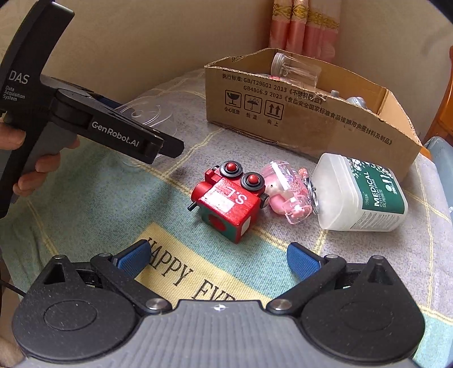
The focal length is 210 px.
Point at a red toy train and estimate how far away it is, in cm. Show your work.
Pixel: (230, 197)
Endpoints: (210, 224), (248, 172)
Span in the image = √((248 - 210)² + (224 - 172)²) = 64 px
Real span ≈ 4.9 cm
Distance from the camera = focal length · real span / span in the image = 210 · 4.9 / 64 = 16.1 cm
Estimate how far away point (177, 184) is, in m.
0.19
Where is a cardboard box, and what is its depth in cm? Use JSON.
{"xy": [302, 120], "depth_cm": 19.2}
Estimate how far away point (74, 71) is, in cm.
21.3
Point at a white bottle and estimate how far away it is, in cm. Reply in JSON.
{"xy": [361, 196], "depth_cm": 13.2}
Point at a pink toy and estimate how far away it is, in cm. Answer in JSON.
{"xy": [286, 189], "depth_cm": 15.6}
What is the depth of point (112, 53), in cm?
24.8
